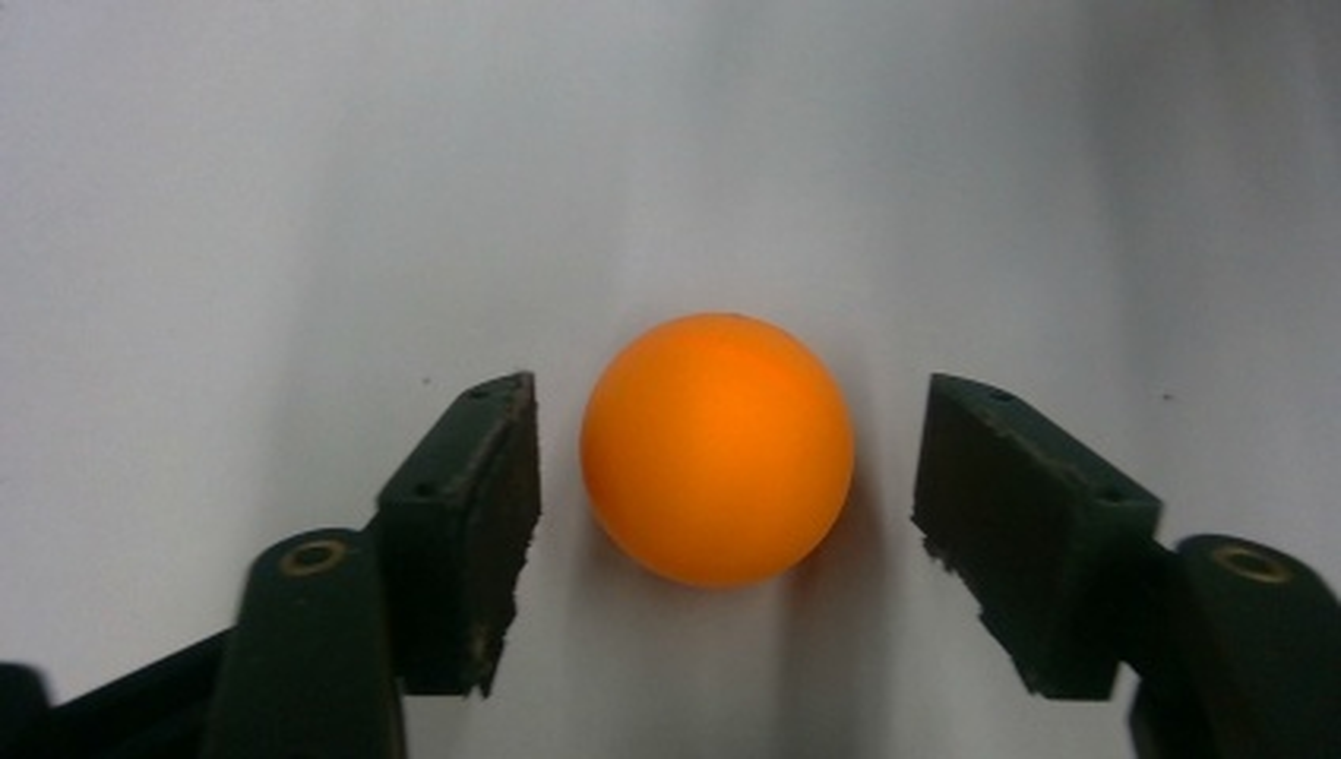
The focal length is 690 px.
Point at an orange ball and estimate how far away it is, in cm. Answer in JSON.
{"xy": [713, 425], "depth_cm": 8.9}
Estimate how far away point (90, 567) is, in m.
0.128
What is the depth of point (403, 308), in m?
0.139
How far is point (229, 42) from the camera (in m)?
0.162
